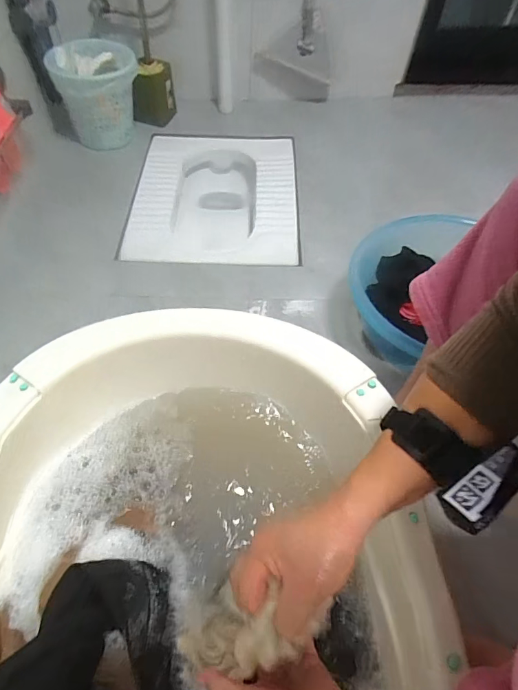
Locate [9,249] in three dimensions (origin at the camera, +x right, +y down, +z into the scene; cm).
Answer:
(-55.9, -21.2, 88.0)

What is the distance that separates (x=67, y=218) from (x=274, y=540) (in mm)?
1018

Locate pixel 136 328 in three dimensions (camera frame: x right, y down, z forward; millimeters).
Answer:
(-170, -22, 549)

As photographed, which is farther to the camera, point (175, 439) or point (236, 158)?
point (236, 158)

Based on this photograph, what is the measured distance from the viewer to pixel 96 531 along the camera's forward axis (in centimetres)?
46.9

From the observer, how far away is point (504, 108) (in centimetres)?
143.5

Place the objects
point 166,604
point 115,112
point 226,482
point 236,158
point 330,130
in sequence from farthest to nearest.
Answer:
point 330,130, point 236,158, point 115,112, point 226,482, point 166,604

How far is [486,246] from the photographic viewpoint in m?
0.440

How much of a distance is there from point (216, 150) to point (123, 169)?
296 millimetres

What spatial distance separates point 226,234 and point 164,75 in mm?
540

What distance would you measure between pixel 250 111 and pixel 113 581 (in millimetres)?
1479

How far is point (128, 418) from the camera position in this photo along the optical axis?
1.925 ft

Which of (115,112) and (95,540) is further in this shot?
(115,112)

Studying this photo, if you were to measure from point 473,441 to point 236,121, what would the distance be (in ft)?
4.733

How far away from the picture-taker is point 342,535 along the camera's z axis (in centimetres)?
31.6

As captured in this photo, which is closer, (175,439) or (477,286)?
(477,286)

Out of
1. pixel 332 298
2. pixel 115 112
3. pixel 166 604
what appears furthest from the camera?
pixel 115 112

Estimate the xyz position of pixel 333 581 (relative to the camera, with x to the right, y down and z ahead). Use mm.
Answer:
(55, 179, 306)

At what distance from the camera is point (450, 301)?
49.0 cm

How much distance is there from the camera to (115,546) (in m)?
0.453

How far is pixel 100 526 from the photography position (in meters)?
0.473

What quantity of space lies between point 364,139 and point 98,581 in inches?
53.50

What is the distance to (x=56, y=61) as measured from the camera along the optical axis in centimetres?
107.8
